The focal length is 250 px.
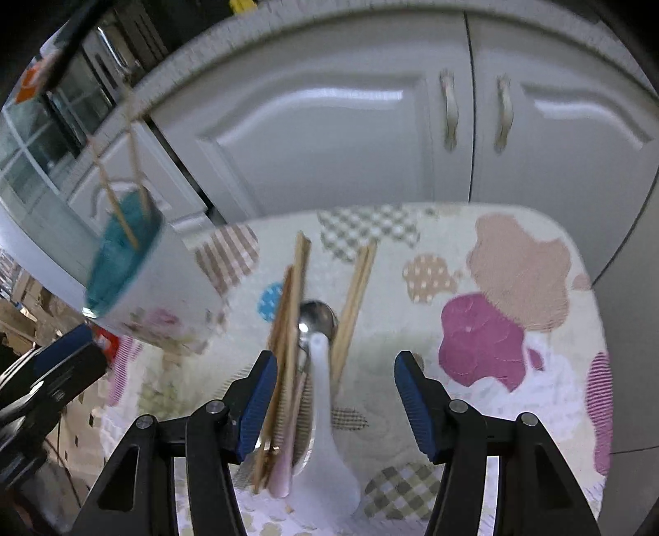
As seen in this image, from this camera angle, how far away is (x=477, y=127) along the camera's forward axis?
9.07 inches

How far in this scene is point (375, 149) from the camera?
294 mm

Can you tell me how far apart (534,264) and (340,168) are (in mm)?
276

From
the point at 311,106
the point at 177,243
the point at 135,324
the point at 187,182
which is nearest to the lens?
the point at 135,324

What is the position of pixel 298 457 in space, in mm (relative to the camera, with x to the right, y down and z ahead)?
(-25, 123, 158)

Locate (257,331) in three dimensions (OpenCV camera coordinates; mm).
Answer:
(-69, 36, 226)

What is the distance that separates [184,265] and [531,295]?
0.993 ft

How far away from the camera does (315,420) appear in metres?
0.169

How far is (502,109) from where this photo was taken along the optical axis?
7.55 inches

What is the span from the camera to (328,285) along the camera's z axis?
0.756 feet

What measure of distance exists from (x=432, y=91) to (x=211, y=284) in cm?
33.5

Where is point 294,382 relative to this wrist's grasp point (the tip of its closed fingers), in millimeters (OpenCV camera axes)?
(-31, 34, 62)

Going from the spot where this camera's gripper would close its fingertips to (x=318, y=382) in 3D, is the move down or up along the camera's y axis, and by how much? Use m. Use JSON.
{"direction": "down", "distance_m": 0.031}

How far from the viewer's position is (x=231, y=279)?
0.890ft

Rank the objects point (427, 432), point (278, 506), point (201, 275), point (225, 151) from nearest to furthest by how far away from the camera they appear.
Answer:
point (427, 432) < point (278, 506) < point (201, 275) < point (225, 151)

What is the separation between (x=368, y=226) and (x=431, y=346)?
137 millimetres

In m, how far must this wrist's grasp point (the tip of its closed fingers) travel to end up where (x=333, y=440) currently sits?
0.075

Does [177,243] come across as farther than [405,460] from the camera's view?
Yes

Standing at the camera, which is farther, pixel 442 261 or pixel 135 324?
pixel 442 261

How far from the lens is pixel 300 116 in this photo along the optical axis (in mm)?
262

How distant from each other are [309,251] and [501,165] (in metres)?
0.294

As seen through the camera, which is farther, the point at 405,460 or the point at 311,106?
the point at 311,106

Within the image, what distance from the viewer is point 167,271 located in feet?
0.563

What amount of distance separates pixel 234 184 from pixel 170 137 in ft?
0.464

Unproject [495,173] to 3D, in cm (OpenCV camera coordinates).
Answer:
(23.4, -17.0, 27.9)

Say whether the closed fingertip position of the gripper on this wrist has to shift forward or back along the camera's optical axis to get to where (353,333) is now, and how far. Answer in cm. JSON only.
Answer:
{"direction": "forward", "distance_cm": 7.1}

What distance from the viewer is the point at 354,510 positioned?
12.6 centimetres
